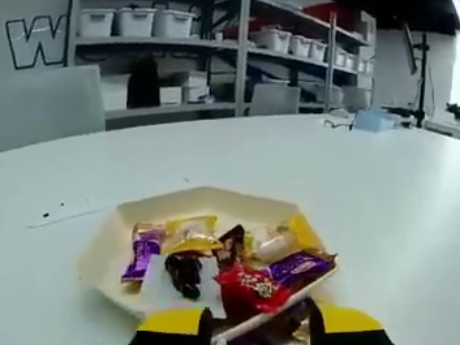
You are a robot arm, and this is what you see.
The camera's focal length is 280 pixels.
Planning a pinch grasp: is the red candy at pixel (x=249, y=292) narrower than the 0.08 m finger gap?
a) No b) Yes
b
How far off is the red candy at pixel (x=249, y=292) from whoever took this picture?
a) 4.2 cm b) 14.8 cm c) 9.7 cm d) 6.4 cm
b
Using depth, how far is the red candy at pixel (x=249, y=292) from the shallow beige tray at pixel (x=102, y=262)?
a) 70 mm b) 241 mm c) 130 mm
c
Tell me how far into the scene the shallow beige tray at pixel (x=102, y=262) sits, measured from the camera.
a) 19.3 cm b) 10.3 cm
a
